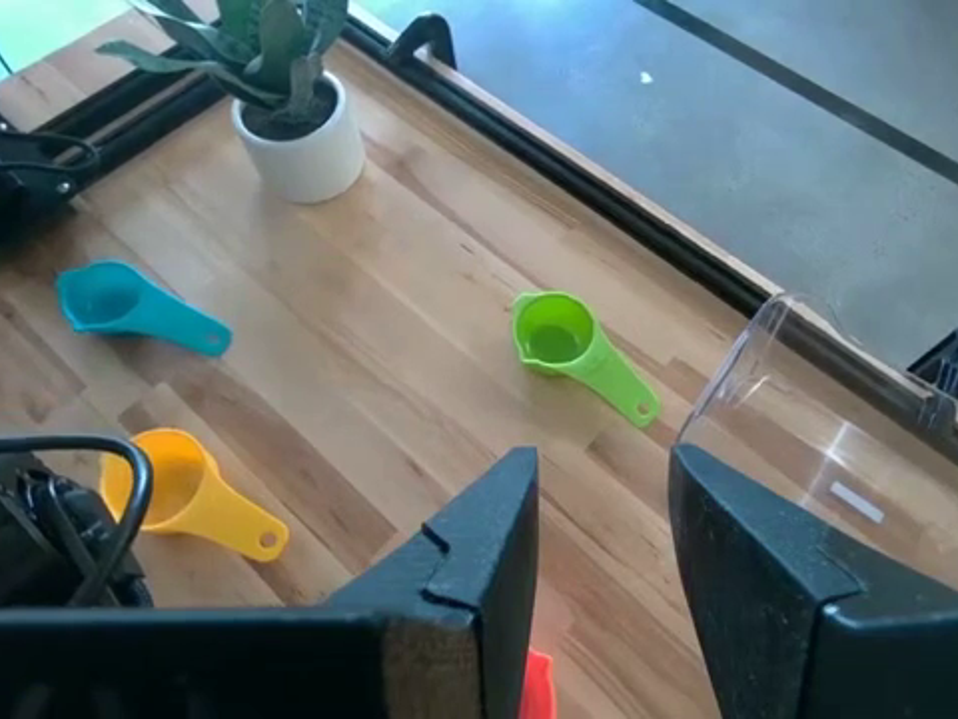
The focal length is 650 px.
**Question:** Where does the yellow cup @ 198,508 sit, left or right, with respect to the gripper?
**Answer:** Left.

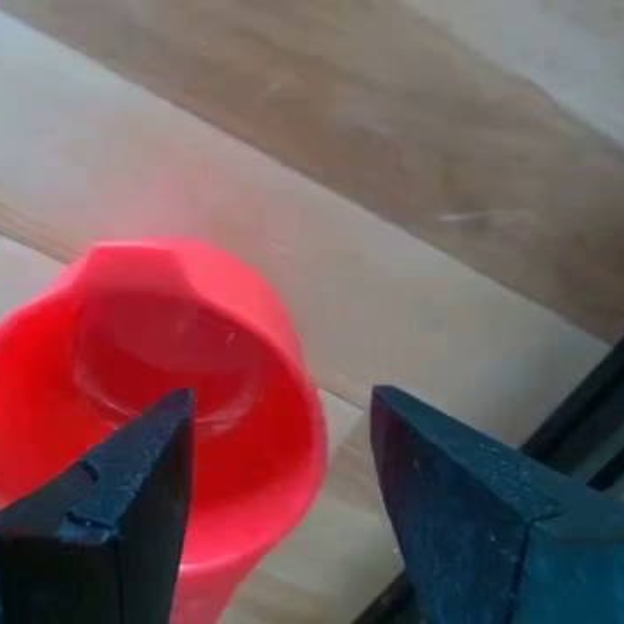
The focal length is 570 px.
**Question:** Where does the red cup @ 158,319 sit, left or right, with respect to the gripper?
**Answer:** Left.

